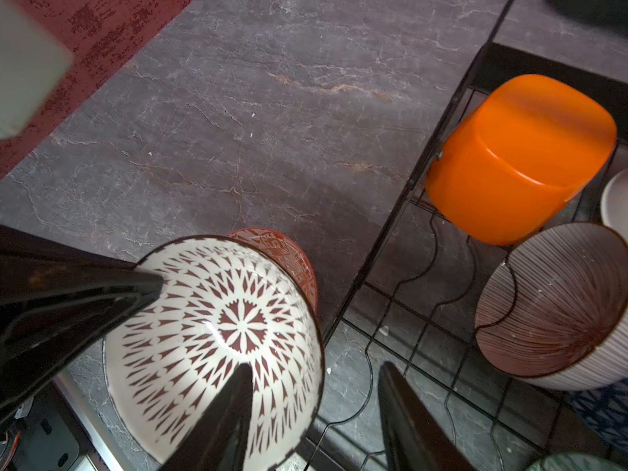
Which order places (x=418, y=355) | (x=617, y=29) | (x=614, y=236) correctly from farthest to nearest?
(x=617, y=29)
(x=418, y=355)
(x=614, y=236)

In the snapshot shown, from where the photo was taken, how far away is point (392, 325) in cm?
25.3

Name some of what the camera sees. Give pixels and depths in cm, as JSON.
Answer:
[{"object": "orange bowl", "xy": [518, 163], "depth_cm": 18.1}]

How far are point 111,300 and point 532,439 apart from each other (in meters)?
0.311

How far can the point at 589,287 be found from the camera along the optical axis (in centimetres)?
19.9

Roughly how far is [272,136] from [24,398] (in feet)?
0.969

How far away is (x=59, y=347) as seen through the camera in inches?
4.47

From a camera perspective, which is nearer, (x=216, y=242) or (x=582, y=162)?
(x=216, y=242)

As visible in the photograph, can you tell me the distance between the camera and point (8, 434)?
0.237m

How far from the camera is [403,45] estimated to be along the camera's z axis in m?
0.352

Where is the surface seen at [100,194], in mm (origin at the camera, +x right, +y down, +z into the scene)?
(-271, -48, 332)

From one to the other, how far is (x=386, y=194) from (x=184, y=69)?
338mm

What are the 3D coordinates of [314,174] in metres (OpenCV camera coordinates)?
(0.000, -0.067, 0.310)

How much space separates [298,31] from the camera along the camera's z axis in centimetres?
38.0

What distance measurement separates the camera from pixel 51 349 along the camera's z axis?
0.367 feet

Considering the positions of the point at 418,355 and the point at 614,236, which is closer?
the point at 614,236

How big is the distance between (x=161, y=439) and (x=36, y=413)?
22.6 cm

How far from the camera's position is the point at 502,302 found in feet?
0.764
